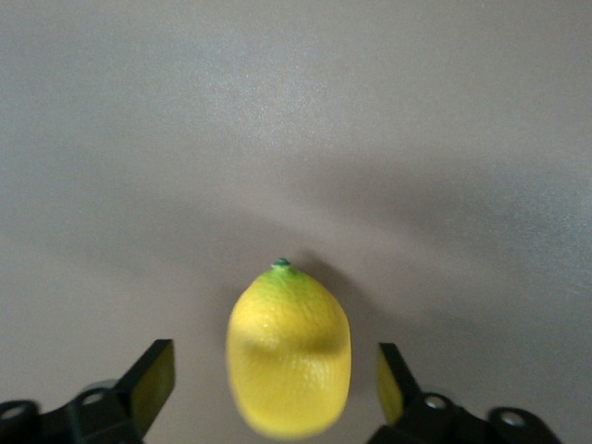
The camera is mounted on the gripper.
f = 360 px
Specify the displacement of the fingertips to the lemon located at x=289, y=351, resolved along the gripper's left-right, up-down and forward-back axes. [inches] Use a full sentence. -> For the jaws to reach the lemon located at x=289, y=351, they need to travel 0.2 in right, 0.5 in up and 0.6 in back.
